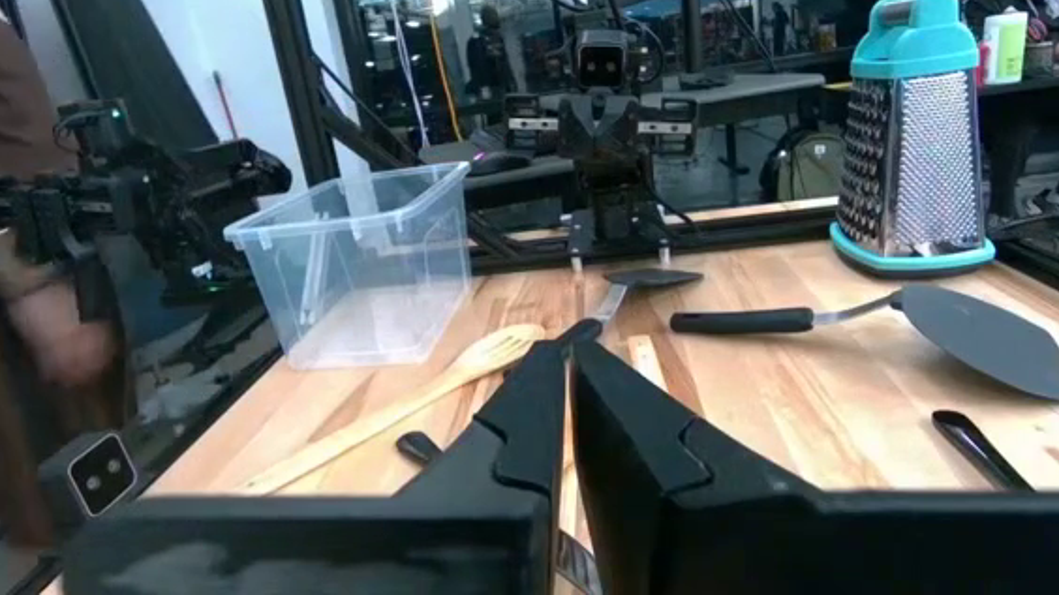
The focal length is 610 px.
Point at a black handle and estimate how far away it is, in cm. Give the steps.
Position in the image: (780, 320)
Opposite edges: (671, 326), (811, 319)
Span in pixels = √((811 - 671)² + (326 - 319)²) = 140 px
Physical span ≈ 11.7 cm
Distance from the camera = focal length · physical span / span in pixels = 610 · 11.7 / 140 = 51.0 cm
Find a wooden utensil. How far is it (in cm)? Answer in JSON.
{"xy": [492, 353], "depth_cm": 56.2}
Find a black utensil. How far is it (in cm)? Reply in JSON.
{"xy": [981, 333], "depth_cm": 43.2}
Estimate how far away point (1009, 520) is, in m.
0.035
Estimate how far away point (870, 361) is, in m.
0.460
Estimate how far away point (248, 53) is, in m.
3.616
